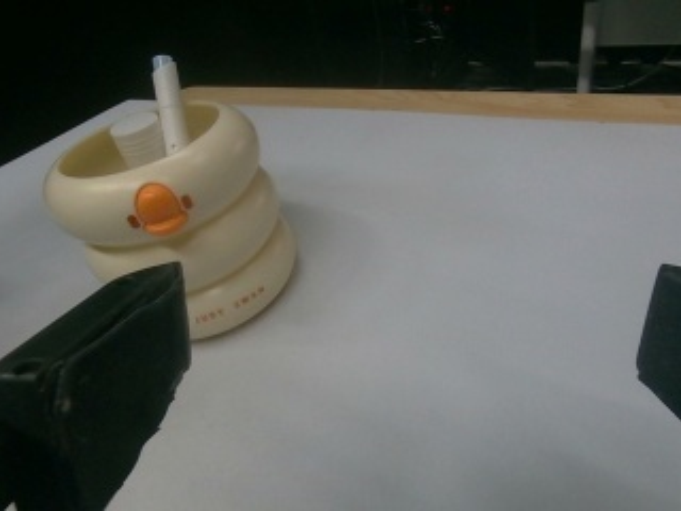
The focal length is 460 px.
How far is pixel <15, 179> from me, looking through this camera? From where the picture was taken, pixel <15, 179> is about 0.507 metres away.
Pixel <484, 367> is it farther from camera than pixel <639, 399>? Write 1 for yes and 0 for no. 1
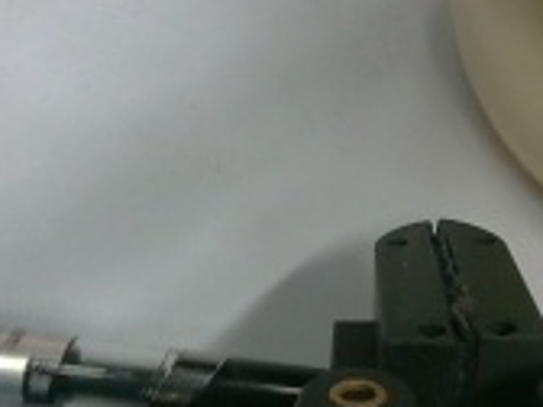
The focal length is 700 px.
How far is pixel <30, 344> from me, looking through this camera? From where the picture was taken, pixel <30, 344> is about 0.107 metres away.
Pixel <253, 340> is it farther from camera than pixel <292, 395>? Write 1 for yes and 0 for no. 1
